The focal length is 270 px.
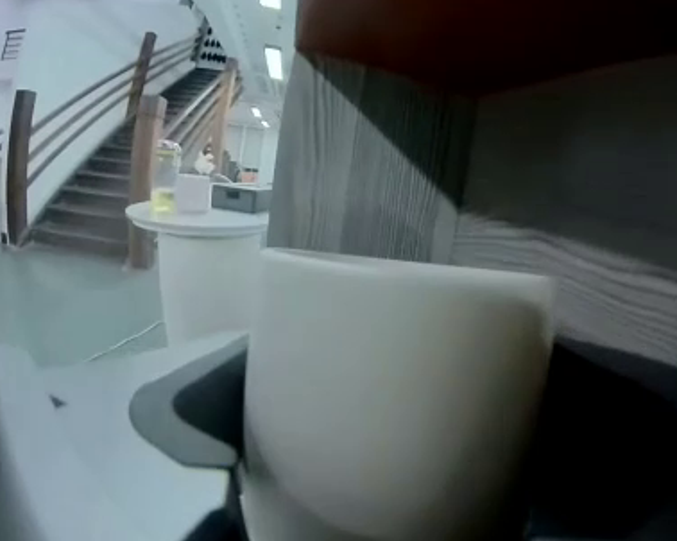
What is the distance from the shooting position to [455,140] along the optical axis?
0.559ft

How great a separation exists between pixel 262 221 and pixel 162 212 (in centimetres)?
26.3

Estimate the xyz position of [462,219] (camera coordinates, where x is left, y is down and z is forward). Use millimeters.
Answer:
(-94, -37, 189)

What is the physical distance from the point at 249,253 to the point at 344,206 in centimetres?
62.9

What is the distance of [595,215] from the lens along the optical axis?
0.088 meters

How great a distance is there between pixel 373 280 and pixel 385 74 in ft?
0.510

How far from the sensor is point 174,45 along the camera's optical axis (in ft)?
12.719

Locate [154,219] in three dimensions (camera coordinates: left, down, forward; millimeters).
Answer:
(433, -98, 590)

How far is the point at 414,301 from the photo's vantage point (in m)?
0.063

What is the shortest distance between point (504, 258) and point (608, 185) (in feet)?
0.255

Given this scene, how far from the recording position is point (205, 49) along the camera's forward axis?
197.36 inches

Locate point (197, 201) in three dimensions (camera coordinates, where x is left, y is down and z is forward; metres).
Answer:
(0.388, -0.171, 0.704)

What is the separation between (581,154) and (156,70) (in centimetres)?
591.7

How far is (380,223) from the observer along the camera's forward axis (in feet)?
0.621

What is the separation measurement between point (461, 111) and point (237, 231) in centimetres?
59.9

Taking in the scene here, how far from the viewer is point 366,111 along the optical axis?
15.6 centimetres

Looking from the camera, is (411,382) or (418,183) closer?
(411,382)

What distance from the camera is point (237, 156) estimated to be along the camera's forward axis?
454.7 cm

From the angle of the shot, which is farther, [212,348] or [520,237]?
[520,237]

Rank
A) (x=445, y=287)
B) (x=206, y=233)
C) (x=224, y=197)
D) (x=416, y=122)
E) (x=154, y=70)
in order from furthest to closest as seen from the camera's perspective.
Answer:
(x=154, y=70), (x=224, y=197), (x=206, y=233), (x=416, y=122), (x=445, y=287)

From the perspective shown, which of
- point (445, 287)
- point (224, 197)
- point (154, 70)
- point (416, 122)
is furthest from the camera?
point (154, 70)

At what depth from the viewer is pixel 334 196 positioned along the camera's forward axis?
0.578 feet
